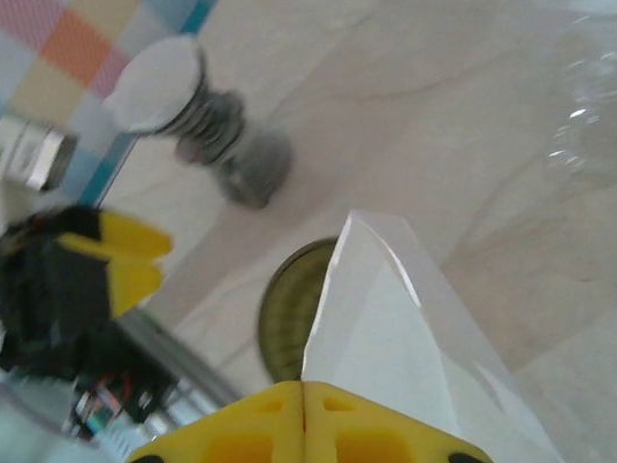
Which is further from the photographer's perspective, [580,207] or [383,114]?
[383,114]

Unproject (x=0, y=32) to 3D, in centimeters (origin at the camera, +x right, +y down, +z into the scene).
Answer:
(-43.4, -28.0, 62.0)

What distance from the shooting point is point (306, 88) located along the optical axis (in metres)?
0.588

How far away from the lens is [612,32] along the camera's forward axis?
419mm

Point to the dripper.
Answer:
(364, 350)

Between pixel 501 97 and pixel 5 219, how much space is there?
0.438 m

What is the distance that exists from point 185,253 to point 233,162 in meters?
0.167

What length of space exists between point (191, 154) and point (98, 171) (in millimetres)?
404

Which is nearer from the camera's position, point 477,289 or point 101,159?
point 477,289

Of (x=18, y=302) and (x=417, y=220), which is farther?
(x=417, y=220)

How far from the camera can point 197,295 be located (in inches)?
21.75

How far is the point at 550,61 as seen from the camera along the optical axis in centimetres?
44.0

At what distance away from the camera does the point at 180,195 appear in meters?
0.636

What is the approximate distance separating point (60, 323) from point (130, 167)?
514 millimetres

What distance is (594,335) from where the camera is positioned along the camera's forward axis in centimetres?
34.4

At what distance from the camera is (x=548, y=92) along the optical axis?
42.9 centimetres

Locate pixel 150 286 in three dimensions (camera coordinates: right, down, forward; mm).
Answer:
(-99, 34, 279)

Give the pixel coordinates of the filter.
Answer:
(390, 339)

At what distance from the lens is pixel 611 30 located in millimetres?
420
